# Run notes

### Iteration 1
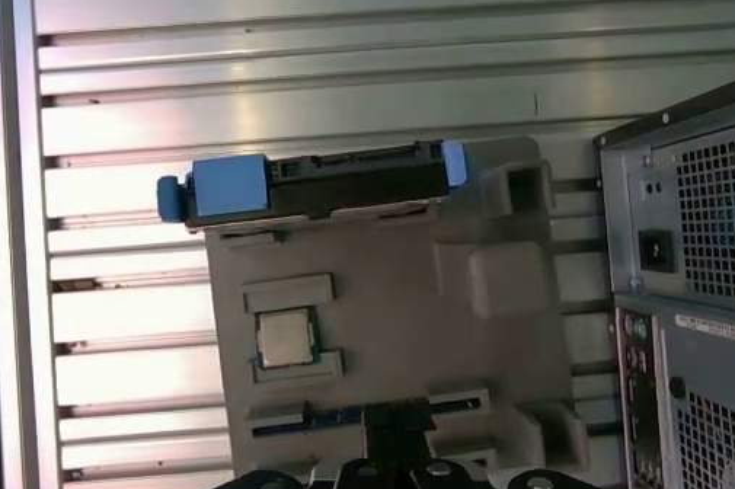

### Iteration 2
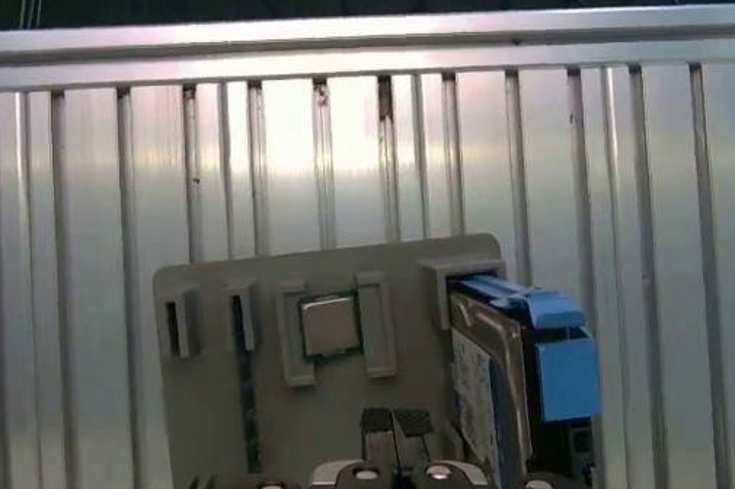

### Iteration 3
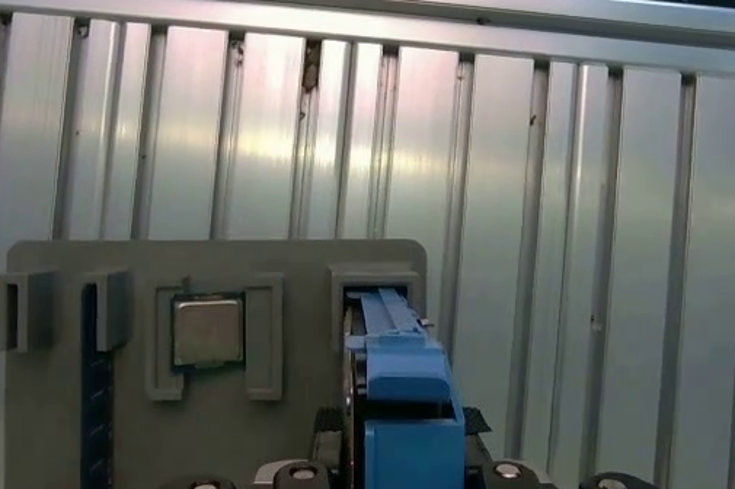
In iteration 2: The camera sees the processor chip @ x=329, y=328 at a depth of 33.4 cm.
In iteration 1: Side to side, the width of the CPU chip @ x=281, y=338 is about 3.4 cm.

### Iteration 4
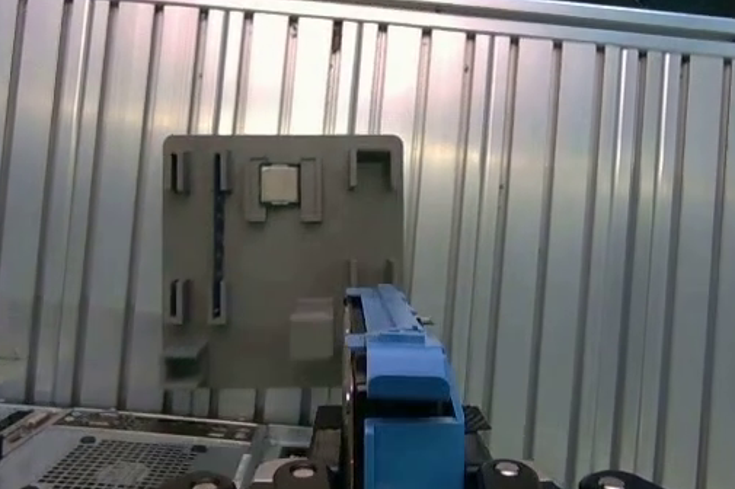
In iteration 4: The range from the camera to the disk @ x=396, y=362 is 12.9 cm.
